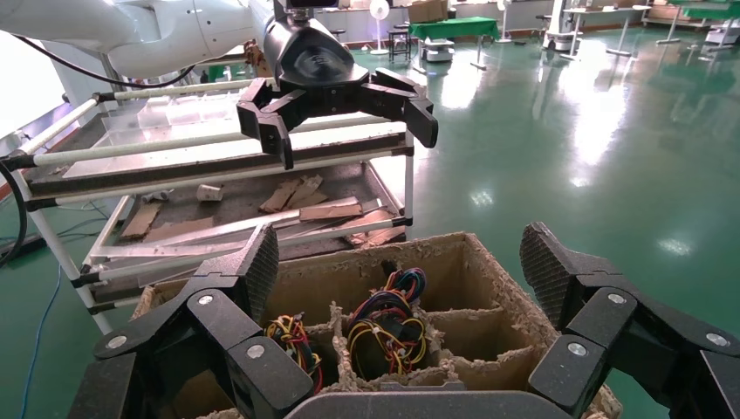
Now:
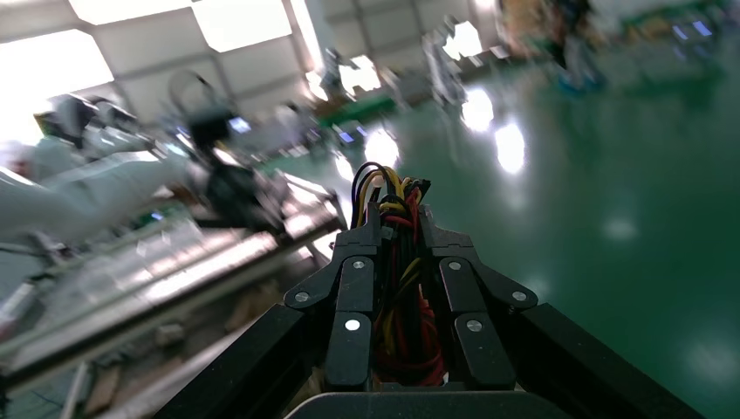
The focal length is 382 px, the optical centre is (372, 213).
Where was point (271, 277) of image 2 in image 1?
[317, 172]
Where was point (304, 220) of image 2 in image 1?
[370, 129]
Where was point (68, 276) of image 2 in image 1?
[131, 105]
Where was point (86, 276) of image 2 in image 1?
[147, 111]
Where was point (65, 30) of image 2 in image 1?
out of view
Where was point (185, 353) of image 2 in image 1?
[218, 216]
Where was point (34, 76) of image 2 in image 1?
out of view
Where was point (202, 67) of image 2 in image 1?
out of view
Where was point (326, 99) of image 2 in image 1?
[425, 1]
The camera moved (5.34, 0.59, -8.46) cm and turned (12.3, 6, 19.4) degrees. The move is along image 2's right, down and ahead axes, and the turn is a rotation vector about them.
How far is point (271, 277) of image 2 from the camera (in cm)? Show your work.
In image 1: (317, 172)
Lens distortion: small
Without the rotation = (317, 172) rotated by (-12.3, -6, -19.4) degrees = (279, 281)
Disparity in x = 279 - 271 = 8 px, too small to triangulate
Estimated depth ≈ 195.7 cm
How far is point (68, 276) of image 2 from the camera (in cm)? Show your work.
In image 1: (131, 105)
Lens distortion: small
Without the rotation = (131, 105) rotated by (-12.3, -6, -19.4) degrees = (65, 281)
Disparity in y = 281 - 276 = 5 px, too small to triangulate
Estimated depth ≈ 155.4 cm
